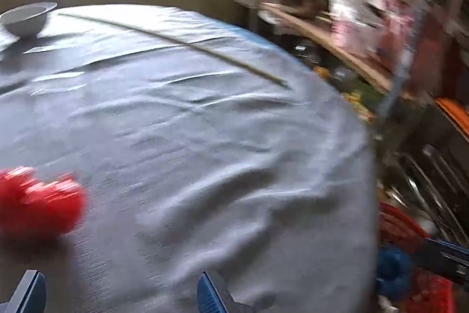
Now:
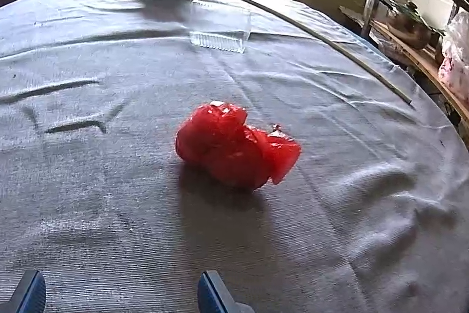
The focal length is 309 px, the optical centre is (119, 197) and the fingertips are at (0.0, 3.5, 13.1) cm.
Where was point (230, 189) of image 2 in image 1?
[36, 243]
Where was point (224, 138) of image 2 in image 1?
[11, 202]
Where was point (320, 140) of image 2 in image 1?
[145, 164]
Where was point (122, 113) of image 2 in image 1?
out of view
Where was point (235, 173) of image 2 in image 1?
[27, 231]
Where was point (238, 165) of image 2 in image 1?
[26, 225]
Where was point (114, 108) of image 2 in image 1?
out of view
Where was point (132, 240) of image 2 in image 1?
out of view
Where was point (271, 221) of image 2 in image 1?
[78, 265]
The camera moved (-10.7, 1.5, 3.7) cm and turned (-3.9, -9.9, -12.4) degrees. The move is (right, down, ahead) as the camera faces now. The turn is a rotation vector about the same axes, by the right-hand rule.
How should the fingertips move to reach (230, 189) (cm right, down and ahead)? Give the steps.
Match in image 1: (36, 243)
Lens distortion: small
Without the rotation = (36, 243) rotated by (3.9, 9.9, 12.4) degrees = (86, 208)
Shift in x = 86 - 230 = -144 px
Pixels from centre = 86 - 119 = -33 px
Depth = (focal length * move right - pixels from centre * move ahead) / shift = (309 * (-10.7) - (-33) * 3.7) / (-144) = (-3306.3 - (-122.1)) / (-144) = -3184.2 / (-144) = 22.1 cm
Right of the camera: about 8.3 cm
Down from the camera: about -0.6 cm
From the fingertips = (right, down, depth) - fingertips = (8.3, -0.6, 22.1) - (0.0, 3.5, 13.1) = (8.3, -4.1, 9.0) cm
Between the fingers? no
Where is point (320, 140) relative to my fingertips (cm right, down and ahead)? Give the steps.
Match in image 1: (145, 164)
Lens distortion: too large to triangulate
Depth by eye: about 24.5 cm
Right of the camera: about 19.1 cm
Down from the camera: about -5.4 cm
From the fingertips = (right, down, depth) - fingertips = (19.1, -5.4, 24.5) - (0.0, 3.5, 13.1) = (19.1, -8.9, 11.4) cm
Between the fingers? no
